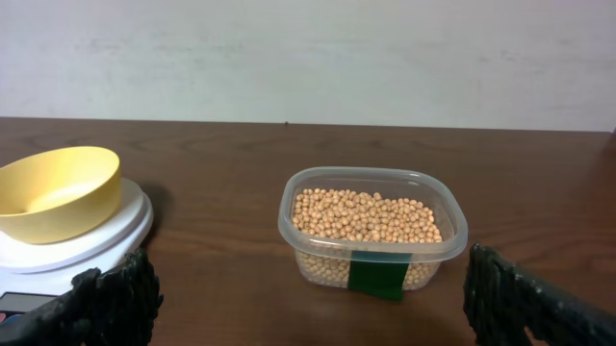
What is the depth gap between the gripper fingertips and the bowl at pixel (61, 183), along the approach direction only?
0.227 m

Tell me the sideways offset of the bowl at pixel (61, 183) relative to the end effector.
left 0.267 m

Where's the scale at pixel (39, 267) relative to the claw, left or right?
left

Distance the end effector must still advance to come level with the scale at pixel (39, 267)?
0.140 m

